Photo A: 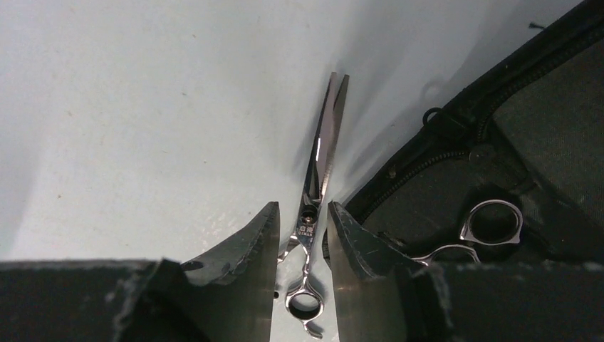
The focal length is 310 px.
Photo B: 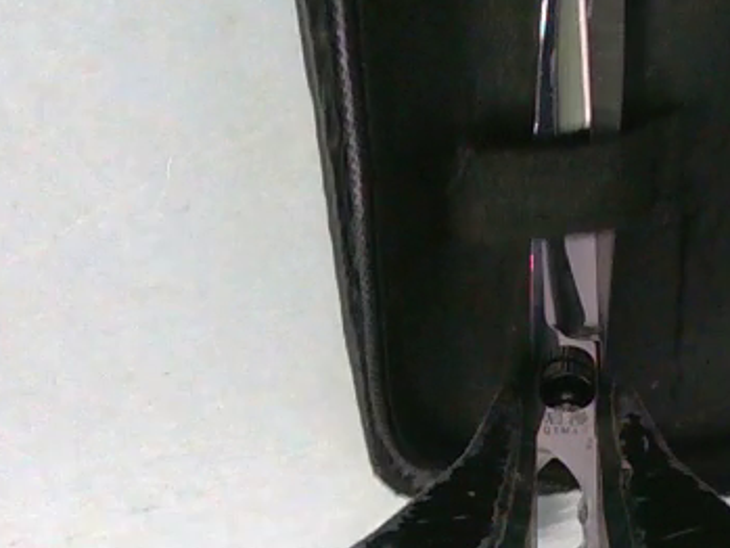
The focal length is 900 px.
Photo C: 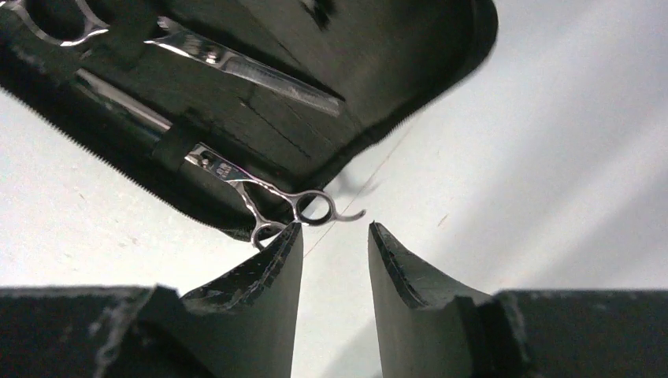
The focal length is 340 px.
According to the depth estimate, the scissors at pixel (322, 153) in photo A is 154 millimeters from the camera.
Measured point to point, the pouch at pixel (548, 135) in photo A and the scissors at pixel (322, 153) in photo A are 104 millimeters apart.
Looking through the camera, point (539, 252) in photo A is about 158 millimeters away.
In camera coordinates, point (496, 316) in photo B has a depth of 134 millimeters.
